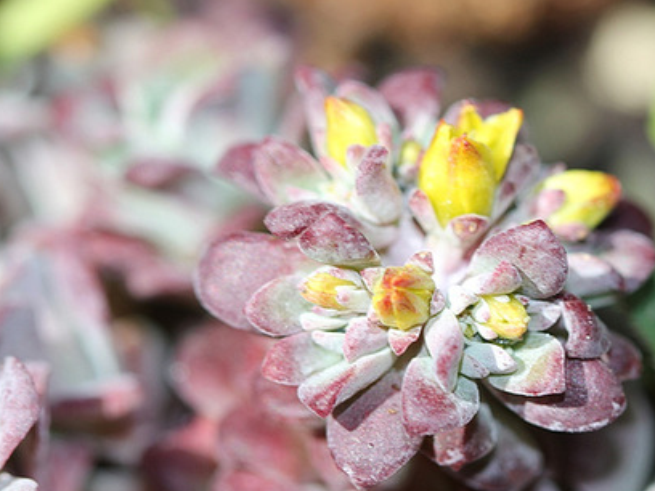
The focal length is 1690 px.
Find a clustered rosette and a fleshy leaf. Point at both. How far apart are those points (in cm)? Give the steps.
Clustered rosette: pixel (429, 275), depth ~ 14.2 cm
Fleshy leaf: pixel (243, 271), depth ~ 15.1 cm
Difference across the image ~ 1.6 cm
Depth difference = 15.1 - 14.2 = 0.9 cm
Distance = sqrt(difference across the image**2 + depth difference**2) = sqrt(1.6**2 + 0.9**2) = 1.8 cm
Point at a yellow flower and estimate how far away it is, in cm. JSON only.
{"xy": [467, 162], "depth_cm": 14.3}
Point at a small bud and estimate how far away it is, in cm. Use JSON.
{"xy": [581, 201], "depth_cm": 15.1}
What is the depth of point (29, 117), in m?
0.22
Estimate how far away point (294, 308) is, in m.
0.15
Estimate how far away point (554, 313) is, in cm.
14.2
